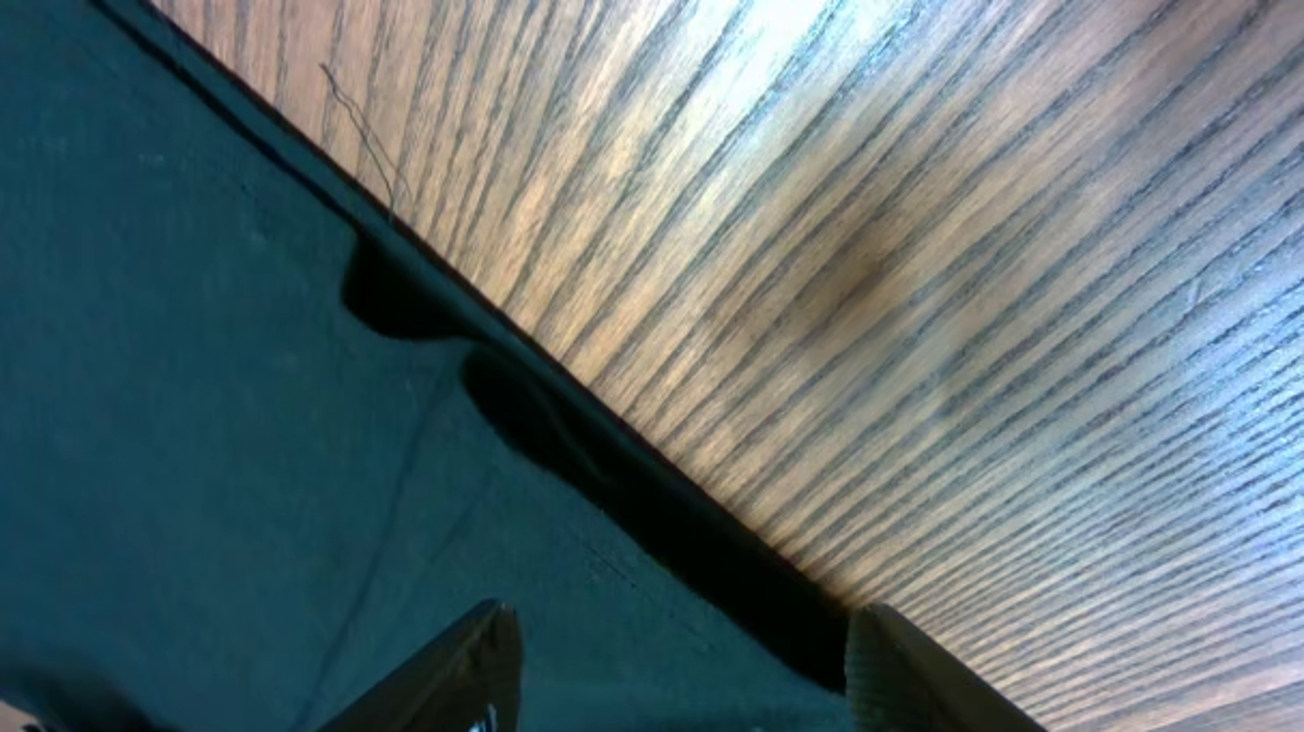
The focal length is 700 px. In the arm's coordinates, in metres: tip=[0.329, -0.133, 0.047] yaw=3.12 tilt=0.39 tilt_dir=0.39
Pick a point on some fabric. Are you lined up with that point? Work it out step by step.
Fabric: at (273, 503)
Going straight down, the gripper lands at: (781, 417)
Error right in the picture ≈ -0.163 m
Error up in the picture ≈ -0.077 m
Picture right, in the arm's axes = (cos(yaw), sin(yaw)) = (cos(3.12), sin(3.12)) = (-1.000, 0.022)
Picture up, in the arm's axes = (-sin(yaw), cos(yaw)) = (-0.022, -1.000)
Move = error right · picture right + error up · picture up = -0.163 · (-1.000, 0.022) + (-0.077) · (-0.022, -1.000) = (0.165, 0.073) m
New position = tip + move = (0.329, -0.133) + (0.165, 0.073) = (0.494, -0.060) m
Length of the move = √(0.165² + 0.073²) = 0.180 m
Lined up (within 0.02 m)? 0.180 ≥ 0.02, so no
